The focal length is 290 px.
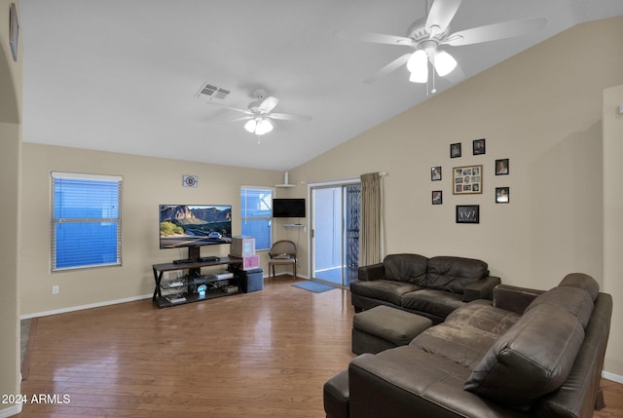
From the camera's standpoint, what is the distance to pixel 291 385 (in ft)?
8.14

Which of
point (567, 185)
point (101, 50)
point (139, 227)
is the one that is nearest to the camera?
point (101, 50)

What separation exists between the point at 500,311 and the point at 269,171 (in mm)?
4976

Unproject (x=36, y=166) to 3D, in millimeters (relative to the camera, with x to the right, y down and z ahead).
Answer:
(-3768, -587, 4012)

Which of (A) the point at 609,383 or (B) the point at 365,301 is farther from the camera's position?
(B) the point at 365,301

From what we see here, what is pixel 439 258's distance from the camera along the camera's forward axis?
13.2ft

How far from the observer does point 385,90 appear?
388 centimetres

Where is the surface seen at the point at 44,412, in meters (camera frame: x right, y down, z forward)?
(-1.97, 1.50, 2.16)

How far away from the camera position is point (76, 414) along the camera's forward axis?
213 cm

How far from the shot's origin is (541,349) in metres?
1.11

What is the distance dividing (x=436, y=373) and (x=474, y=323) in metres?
1.23

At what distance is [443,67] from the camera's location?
7.43 ft

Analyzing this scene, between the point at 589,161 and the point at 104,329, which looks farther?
the point at 104,329

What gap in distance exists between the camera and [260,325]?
3771mm

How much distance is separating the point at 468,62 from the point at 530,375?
11.7 feet

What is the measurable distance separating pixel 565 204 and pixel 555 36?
1853mm

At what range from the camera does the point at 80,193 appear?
436 centimetres

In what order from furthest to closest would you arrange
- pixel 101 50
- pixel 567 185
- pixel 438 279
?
pixel 438 279 > pixel 567 185 > pixel 101 50

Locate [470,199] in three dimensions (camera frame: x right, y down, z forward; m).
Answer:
(2.12, -0.13, 3.91)

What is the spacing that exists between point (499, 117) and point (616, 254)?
6.28 ft

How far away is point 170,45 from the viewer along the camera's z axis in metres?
2.60

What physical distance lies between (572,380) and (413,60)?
2.09 m

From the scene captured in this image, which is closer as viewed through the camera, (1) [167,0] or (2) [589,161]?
(1) [167,0]
